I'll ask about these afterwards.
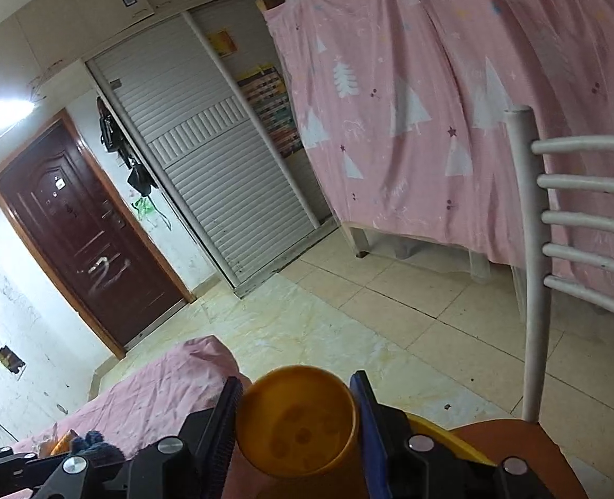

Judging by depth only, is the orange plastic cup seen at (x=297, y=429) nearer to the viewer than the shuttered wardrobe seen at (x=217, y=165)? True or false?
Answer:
true
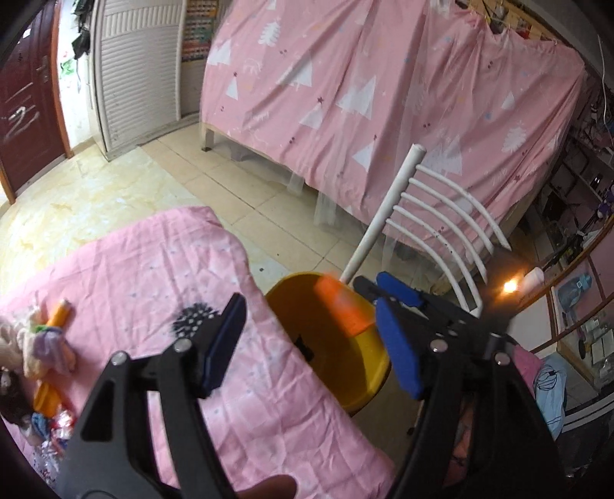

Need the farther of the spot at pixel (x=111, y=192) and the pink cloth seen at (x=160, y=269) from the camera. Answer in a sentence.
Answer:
Of the spot at pixel (x=111, y=192) and the pink cloth seen at (x=160, y=269), the one sitting further away is the spot at pixel (x=111, y=192).
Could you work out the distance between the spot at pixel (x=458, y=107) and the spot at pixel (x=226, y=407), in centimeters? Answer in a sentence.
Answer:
The spot at pixel (x=458, y=107) and the spot at pixel (x=226, y=407) are 125 centimetres apart.
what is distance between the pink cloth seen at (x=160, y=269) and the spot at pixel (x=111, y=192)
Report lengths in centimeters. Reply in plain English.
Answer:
Straight-line distance, the pink cloth seen at (x=160, y=269) to the spot at pixel (x=111, y=192): 155 centimetres.
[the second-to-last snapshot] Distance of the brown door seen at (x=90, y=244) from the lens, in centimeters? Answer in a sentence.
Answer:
The estimated depth of the brown door seen at (x=90, y=244) from the camera is 223 centimetres.
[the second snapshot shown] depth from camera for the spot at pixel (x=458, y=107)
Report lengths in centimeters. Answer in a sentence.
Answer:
Along the camera's viewing axis, the spot at pixel (x=458, y=107) is 80 centimetres out.
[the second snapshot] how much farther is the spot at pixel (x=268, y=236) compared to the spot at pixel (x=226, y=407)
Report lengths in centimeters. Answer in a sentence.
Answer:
How much farther the spot at pixel (x=268, y=236) is than the spot at pixel (x=226, y=407) from the camera: 112 centimetres.
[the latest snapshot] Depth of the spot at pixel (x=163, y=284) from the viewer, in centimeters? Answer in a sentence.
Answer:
The photo places the spot at pixel (x=163, y=284) at a depth of 22 centimetres.
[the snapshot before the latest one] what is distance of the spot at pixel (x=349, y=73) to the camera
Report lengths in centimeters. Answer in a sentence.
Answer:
The scene depth at the spot at pixel (x=349, y=73) is 123 centimetres.
